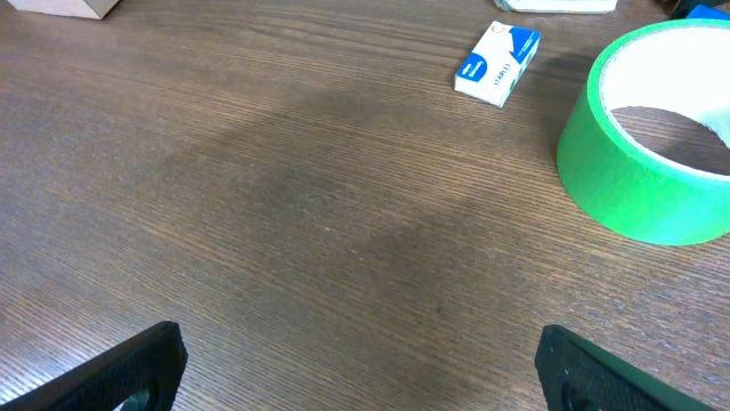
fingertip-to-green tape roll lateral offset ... Right: 0.120 m.
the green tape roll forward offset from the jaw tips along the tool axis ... 0.065 m.
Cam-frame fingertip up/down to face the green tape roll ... Up.
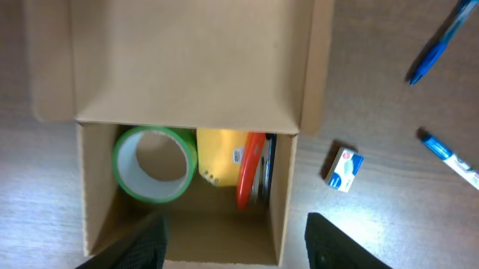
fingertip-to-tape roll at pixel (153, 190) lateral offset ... Left: 0.099 m.
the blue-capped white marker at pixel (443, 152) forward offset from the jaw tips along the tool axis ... 0.199 m.
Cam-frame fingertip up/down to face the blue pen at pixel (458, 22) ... Up.
